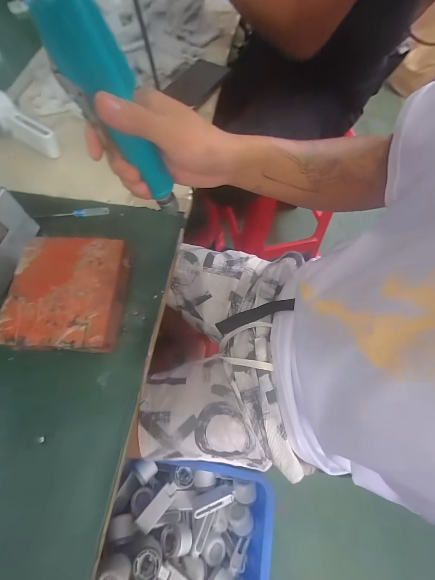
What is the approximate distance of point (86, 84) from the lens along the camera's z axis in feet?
0.627

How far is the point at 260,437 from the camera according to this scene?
380mm

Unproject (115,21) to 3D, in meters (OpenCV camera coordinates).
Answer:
(-0.244, -0.632, 0.612)

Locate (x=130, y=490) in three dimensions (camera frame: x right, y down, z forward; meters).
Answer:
(-0.232, 0.533, 0.640)

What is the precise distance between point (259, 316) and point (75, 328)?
0.276 meters

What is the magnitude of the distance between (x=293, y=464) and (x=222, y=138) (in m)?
0.435

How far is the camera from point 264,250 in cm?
105.2

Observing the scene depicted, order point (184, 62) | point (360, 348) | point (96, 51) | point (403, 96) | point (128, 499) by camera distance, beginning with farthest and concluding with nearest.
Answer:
1. point (403, 96)
2. point (128, 499)
3. point (184, 62)
4. point (360, 348)
5. point (96, 51)

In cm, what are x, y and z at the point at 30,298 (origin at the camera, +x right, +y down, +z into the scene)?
(-22.7, 1.1, 29.5)

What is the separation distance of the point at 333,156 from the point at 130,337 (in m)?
0.338

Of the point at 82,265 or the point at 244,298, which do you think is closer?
the point at 82,265

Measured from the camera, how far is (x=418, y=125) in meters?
0.278

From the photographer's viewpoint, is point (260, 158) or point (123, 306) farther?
point (123, 306)

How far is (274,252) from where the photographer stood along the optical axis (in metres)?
1.057

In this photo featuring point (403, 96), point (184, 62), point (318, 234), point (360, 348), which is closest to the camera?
point (360, 348)

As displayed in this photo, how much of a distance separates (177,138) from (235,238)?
0.808 metres

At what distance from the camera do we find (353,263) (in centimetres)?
31.2

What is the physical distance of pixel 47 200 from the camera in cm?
41.0

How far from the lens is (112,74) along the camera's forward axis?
19.5 cm

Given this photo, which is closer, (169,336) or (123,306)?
(123,306)

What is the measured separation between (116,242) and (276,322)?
0.263 metres

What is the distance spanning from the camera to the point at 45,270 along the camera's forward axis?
0.312 metres

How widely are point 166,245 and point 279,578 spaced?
3.253ft
